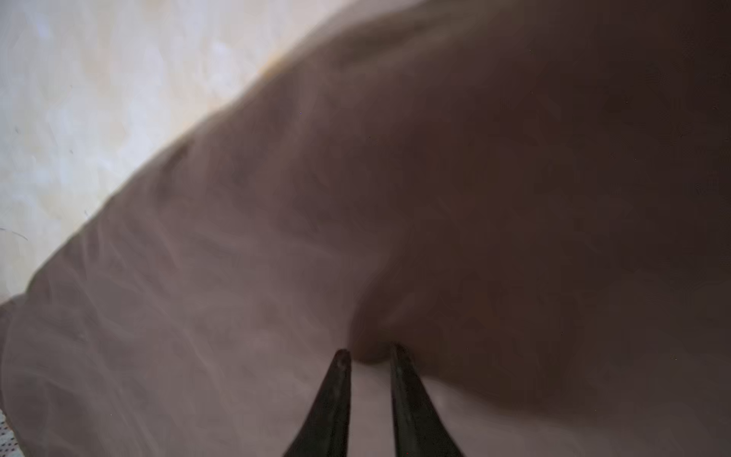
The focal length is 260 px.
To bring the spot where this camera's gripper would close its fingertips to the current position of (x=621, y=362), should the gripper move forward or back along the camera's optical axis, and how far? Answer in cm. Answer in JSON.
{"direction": "back", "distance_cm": 1.9}

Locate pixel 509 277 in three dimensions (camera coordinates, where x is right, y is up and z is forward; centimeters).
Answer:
(4.5, -1.5, 8.1)

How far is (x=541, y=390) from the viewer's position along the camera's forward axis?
86 millimetres

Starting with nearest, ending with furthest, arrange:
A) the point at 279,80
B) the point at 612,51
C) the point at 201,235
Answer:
1. the point at 612,51
2. the point at 279,80
3. the point at 201,235

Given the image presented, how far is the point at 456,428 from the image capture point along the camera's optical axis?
99mm

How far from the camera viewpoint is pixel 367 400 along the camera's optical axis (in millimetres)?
109

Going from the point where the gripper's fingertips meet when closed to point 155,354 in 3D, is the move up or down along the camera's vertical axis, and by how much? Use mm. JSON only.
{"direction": "down", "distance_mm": 24}

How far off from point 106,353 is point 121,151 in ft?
0.467

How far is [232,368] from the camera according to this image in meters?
0.132

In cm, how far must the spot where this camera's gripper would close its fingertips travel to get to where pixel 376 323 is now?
1.6

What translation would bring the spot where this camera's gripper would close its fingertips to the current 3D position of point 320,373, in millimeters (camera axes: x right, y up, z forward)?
(-21, -12, 21)

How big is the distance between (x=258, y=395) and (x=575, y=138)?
0.165m

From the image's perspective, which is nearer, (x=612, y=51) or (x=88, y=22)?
(x=612, y=51)

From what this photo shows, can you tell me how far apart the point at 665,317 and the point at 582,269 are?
22mm

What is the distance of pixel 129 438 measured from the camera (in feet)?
0.668

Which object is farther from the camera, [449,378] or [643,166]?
[449,378]

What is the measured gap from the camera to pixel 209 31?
0.320 ft

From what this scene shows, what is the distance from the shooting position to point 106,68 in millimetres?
122

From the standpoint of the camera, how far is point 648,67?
60 mm

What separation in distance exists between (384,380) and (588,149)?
0.327 ft

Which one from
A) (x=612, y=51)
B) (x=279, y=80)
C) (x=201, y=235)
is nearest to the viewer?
(x=612, y=51)

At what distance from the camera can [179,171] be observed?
11.7cm

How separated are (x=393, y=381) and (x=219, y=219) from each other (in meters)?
0.094

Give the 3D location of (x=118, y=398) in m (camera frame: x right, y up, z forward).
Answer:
(-0.188, -0.122, 0.193)

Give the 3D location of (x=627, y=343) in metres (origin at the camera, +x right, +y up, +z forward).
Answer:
(0.076, -0.032, 0.074)

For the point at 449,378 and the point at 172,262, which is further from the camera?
the point at 172,262

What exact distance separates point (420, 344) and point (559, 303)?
0.046 metres
